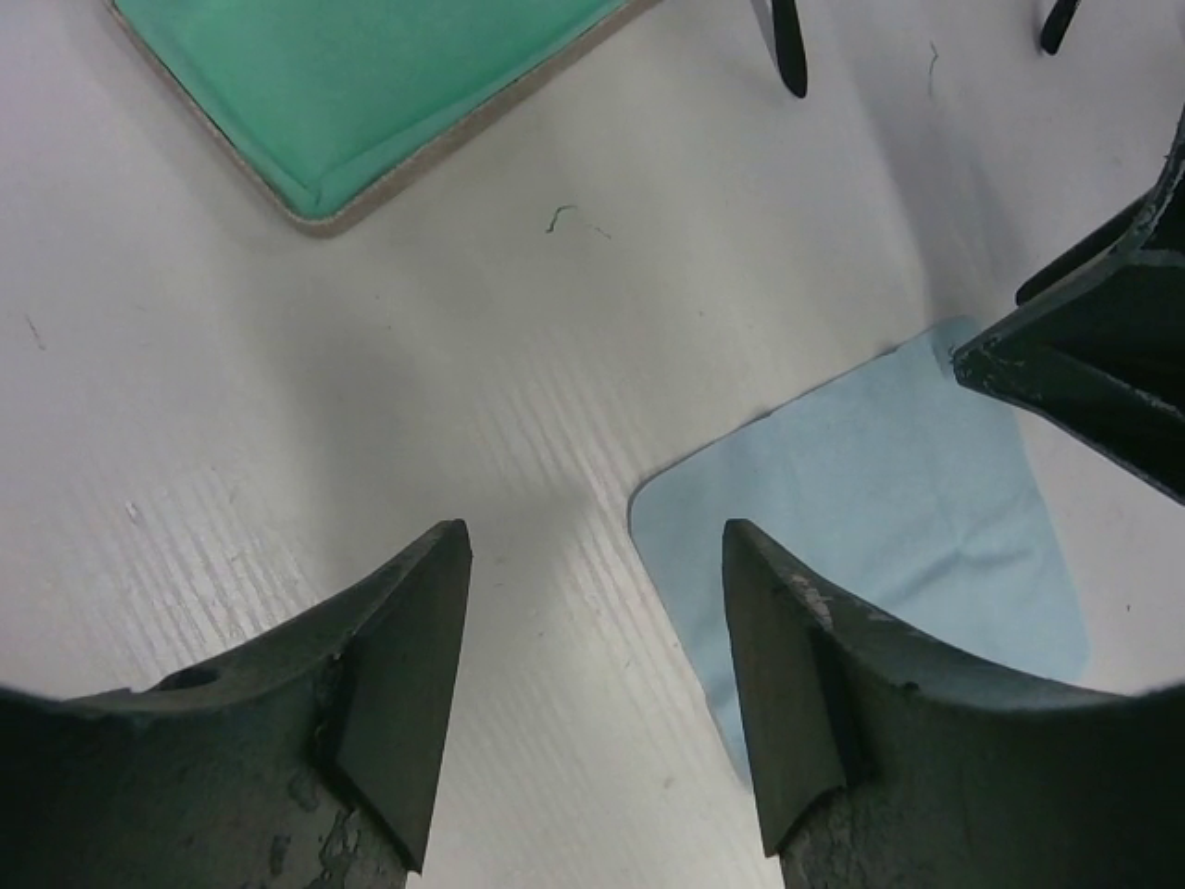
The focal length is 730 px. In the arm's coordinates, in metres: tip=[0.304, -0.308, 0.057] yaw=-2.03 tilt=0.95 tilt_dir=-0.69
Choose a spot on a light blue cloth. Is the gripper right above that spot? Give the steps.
Light blue cloth: at (891, 476)
Going straight down, the gripper lands at: (545, 521)
Offset right in the picture ≈ 0.110 m
Offset up in the picture ≈ 0.010 m
Picture right, in the arm's axes = (cos(yaw), sin(yaw)) = (cos(-2.03), sin(-2.03)) = (-0.443, -0.896)
Picture up, in the arm's axes = (-sin(yaw), cos(yaw)) = (0.896, -0.443)
Move = offset right * picture right + offset up * picture up = 0.110 * (-0.443, -0.896) + 0.010 * (0.896, -0.443) = (-0.040, -0.103) m
Target = tip + move = (0.304, -0.308) + (-0.040, -0.103) = (0.264, -0.411) m
Distance to move = sqrt((-0.040)^2 + (-0.103)^2) = 0.110 m
Lined up (within 0.02 m)? 0.110 >= 0.02, so no
